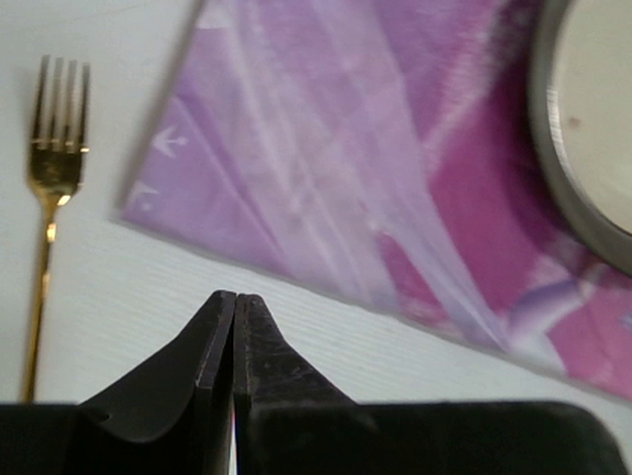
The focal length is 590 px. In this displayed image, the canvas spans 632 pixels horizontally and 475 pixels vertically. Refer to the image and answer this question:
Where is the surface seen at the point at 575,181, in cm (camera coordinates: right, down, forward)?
(13.9, -3.0, 33.4)

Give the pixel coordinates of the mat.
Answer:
[375,140]

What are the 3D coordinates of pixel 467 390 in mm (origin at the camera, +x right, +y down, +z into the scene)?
(83, 84, 335)

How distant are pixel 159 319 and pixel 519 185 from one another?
0.669 ft

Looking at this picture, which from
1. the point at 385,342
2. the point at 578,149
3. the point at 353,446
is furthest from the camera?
the point at 578,149

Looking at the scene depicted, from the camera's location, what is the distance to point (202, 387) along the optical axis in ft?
0.278

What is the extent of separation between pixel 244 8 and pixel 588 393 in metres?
0.294

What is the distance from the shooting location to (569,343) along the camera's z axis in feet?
1.117

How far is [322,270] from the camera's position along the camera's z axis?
0.930 feet

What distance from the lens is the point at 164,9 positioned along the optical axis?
262 millimetres

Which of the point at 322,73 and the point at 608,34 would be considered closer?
the point at 322,73

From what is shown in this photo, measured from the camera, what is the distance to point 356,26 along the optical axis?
0.962 ft

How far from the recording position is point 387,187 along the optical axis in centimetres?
29.9

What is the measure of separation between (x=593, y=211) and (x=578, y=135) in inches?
1.76

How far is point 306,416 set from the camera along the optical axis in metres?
0.034

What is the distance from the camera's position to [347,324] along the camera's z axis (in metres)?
0.305

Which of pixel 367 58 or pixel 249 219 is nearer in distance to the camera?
pixel 249 219

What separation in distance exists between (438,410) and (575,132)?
1.139ft
